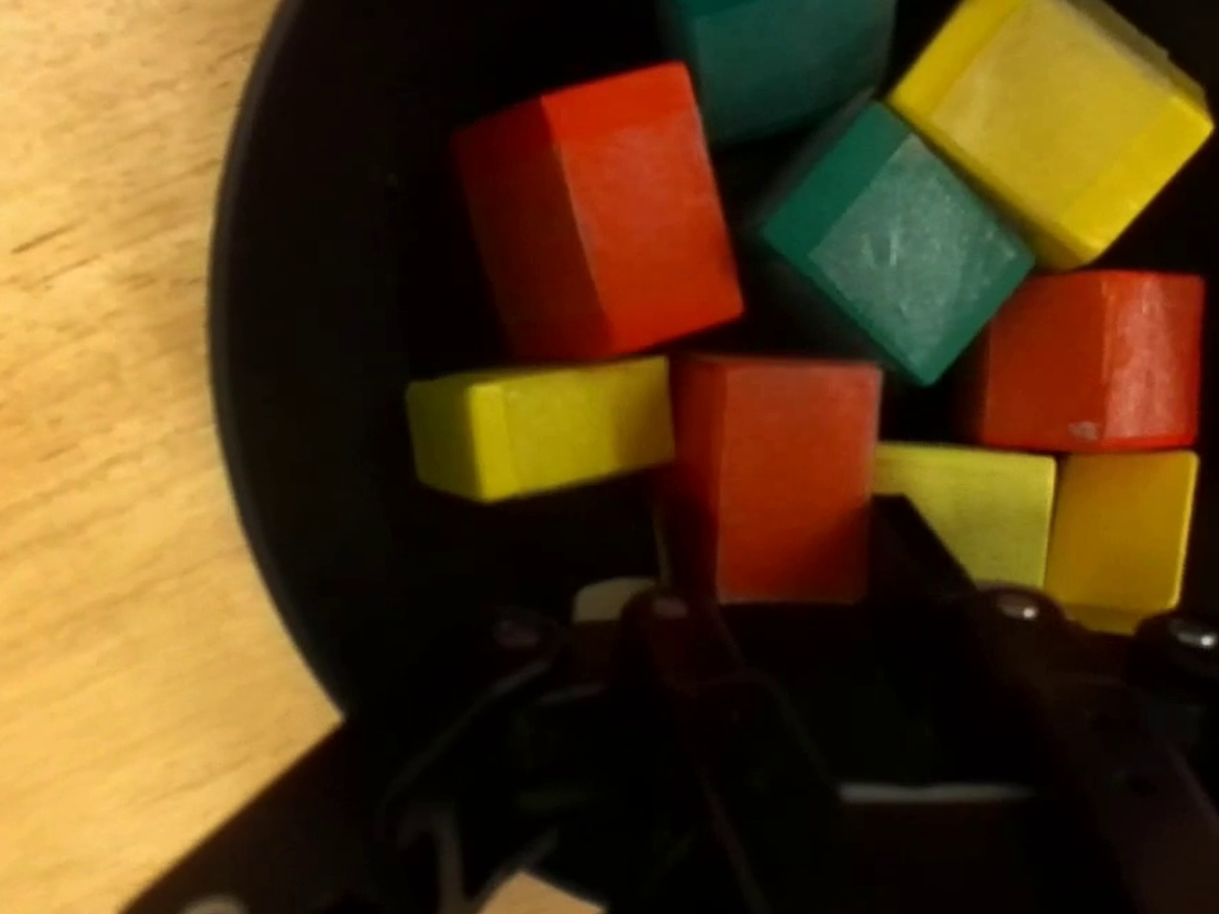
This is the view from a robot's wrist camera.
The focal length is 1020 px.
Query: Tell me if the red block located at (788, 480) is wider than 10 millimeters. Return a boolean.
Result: true
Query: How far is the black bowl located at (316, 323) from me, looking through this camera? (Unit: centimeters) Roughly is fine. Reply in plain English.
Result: Relative to the camera, the black bowl located at (316, 323) sits at a depth of 15 centimeters.
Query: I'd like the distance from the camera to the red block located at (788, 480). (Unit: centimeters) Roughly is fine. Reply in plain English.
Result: In camera coordinates, the red block located at (788, 480) has a depth of 15 centimeters.
